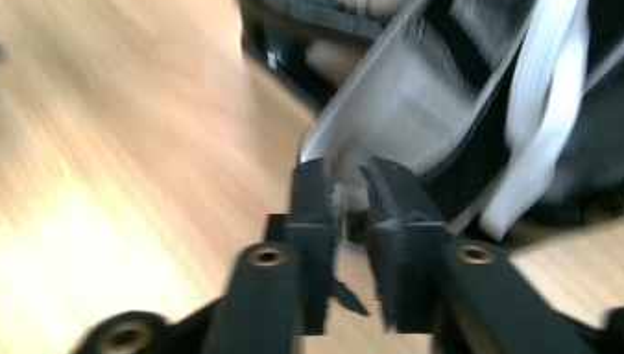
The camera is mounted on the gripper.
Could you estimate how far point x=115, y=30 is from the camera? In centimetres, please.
approx. 34.4 centimetres
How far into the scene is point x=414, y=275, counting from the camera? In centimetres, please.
approx. 7.7 centimetres
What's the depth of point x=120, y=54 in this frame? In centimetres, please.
approx. 33.6 centimetres
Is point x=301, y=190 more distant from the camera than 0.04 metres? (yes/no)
yes
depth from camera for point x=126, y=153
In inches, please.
approx. 12.0 inches
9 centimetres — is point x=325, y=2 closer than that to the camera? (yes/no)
no
